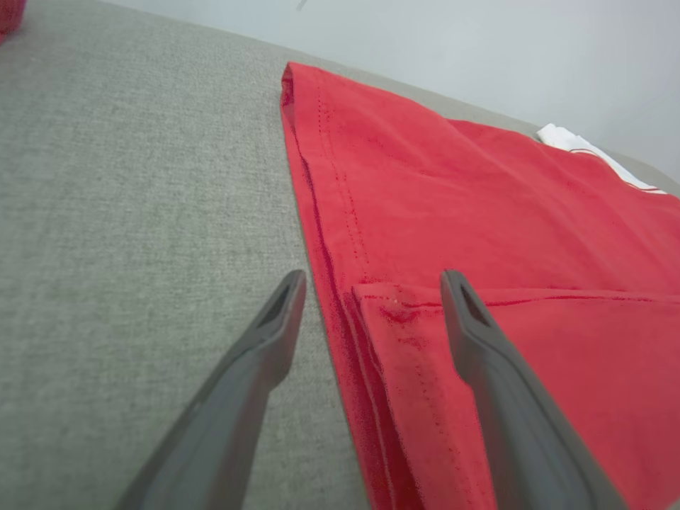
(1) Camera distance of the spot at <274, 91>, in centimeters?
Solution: 19.9 cm.
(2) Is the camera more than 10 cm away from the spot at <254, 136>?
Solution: Yes.
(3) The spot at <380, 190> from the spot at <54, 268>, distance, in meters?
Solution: 0.125 m.
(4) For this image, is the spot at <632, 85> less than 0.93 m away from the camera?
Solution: Yes.
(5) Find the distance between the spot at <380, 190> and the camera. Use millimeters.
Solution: 167 mm.
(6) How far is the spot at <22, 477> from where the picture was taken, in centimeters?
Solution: 7.1 cm.
